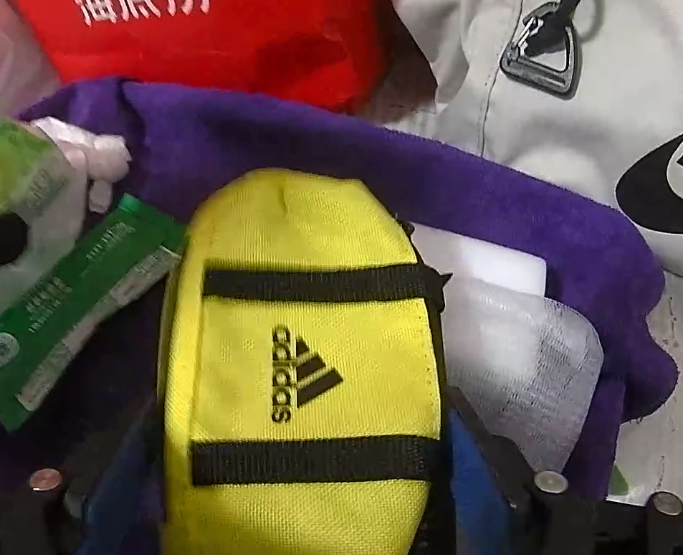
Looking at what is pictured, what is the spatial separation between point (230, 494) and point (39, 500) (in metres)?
0.042

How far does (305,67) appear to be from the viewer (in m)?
0.205

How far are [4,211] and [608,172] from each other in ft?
0.749

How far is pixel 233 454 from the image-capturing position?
0.298ft

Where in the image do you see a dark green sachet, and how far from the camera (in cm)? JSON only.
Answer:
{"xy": [74, 312], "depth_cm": 16.6}

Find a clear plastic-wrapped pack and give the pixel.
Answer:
(533, 363)

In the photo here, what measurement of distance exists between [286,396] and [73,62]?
27.8 cm

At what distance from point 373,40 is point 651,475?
0.249 m

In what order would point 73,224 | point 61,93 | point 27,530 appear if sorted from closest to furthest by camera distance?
point 27,530
point 73,224
point 61,93

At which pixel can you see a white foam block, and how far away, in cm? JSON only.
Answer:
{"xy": [490, 262], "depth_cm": 15.3}

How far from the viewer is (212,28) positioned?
0.191 m

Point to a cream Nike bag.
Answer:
[669,90]

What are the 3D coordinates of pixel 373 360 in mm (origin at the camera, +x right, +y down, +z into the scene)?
(8, 20, 108)

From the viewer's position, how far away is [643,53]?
12.5cm

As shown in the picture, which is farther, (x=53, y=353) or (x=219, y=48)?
(x=219, y=48)

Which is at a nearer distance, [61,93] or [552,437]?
[552,437]

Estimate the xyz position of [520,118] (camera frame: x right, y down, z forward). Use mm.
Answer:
(76, -65, 166)

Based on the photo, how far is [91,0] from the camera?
18.5 cm

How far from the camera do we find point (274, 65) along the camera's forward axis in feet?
0.671

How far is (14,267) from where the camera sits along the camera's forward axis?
0.164 m

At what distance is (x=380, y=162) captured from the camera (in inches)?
7.51
